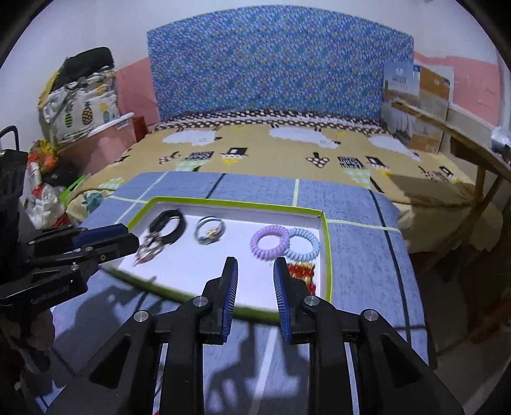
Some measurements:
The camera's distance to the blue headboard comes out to 37.5 inches.
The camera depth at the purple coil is 10.5 inches.
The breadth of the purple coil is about 2.0 inches.
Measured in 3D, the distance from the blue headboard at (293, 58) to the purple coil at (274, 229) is 49.4 inches.
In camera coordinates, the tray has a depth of 8.9 inches.
